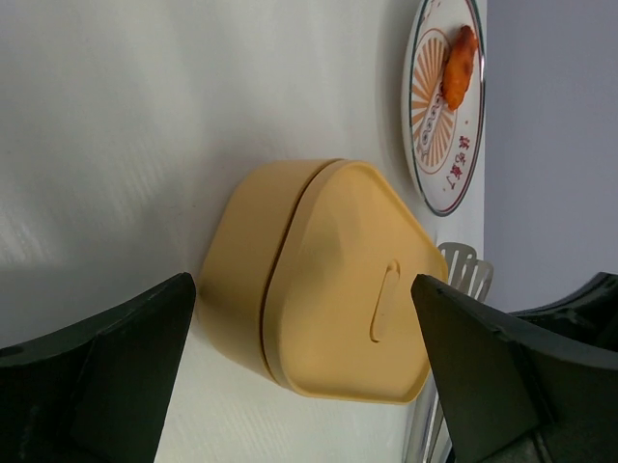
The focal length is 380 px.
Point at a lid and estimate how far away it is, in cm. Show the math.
Pixel: (342, 338)
Opposite edges: (335, 397), (378, 172)
Apparent span = sqrt((378 - 335)^2 + (397 - 172)^2) = 229 px
Actual span: about 10.4 cm
Distance = focal length * actual span / apparent span = 380 * 10.4 / 229 = 17.3 cm
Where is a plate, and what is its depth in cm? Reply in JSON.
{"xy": [440, 135], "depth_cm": 36.3}
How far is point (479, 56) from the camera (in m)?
0.378
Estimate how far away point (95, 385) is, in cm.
7.8
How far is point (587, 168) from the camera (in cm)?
52.9
